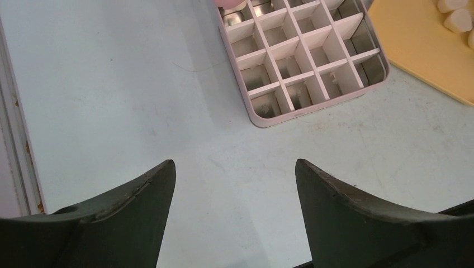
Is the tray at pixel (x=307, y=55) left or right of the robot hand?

Right for the tray at pixel (x=307, y=55).

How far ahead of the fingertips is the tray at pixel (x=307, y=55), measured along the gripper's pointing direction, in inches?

Approximately 7.4 in.

